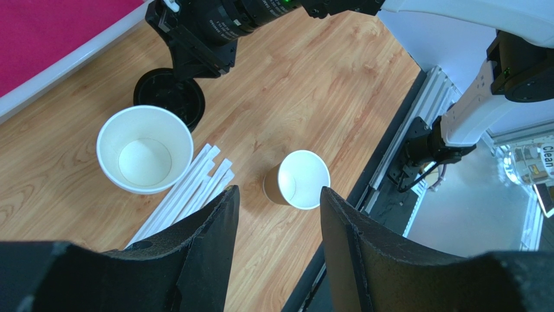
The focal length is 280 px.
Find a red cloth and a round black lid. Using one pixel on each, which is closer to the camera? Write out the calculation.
Red cloth: at (46, 27), depth ~ 31.4 cm
Round black lid: at (166, 93), depth ~ 38.9 cm
Comparison: 31.4 < 38.9
Closer to the camera: red cloth
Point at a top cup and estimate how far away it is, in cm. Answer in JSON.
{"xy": [145, 146], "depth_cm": 35.3}
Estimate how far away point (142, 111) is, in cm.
29.0
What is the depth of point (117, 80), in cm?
41.3
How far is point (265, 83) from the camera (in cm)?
52.8
